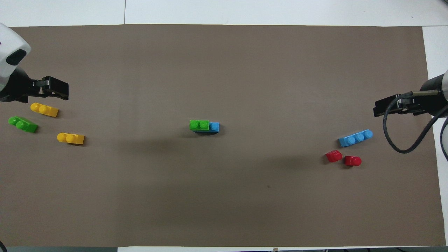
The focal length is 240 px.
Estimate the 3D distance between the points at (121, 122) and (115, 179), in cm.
19.9
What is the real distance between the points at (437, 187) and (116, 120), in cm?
114.4
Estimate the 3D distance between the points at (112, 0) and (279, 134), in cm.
80.9
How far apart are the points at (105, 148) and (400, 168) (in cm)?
104.0
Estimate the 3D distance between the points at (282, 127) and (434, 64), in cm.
61.3
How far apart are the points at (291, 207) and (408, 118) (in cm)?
52.7
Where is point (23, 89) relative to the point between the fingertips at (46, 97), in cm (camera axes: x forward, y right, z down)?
-12.0, 4.6, 0.0
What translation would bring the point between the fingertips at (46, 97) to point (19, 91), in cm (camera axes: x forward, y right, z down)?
-12.8, 4.5, 0.4
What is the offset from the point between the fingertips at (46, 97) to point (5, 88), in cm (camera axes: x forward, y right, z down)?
-15.6, 4.5, 0.3
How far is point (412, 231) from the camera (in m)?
0.814
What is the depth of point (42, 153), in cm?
84.8
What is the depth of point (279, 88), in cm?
87.7
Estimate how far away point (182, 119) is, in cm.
85.8
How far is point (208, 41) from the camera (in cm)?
89.1
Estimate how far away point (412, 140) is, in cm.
84.7
